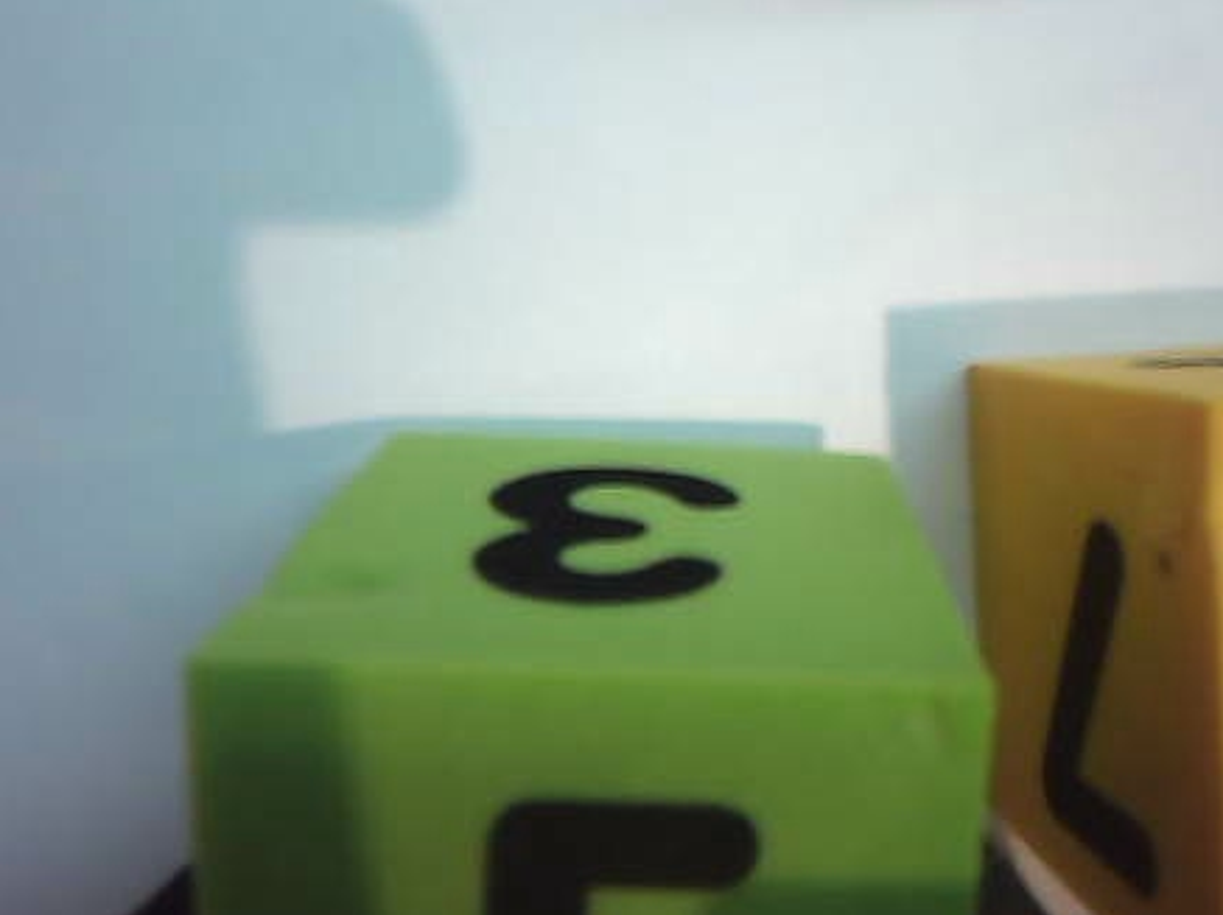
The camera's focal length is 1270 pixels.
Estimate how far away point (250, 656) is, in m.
0.078
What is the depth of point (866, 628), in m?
0.087
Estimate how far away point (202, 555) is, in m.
0.129
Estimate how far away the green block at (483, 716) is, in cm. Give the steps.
True span ≈ 4.9 cm
Opposite edges: (191, 716), (989, 716)
Span in pixels = 989 - 191 = 798 px
Distance from the camera = focal length · true span / span in pixels = 1270 · 4.9 / 798 = 7.8 cm
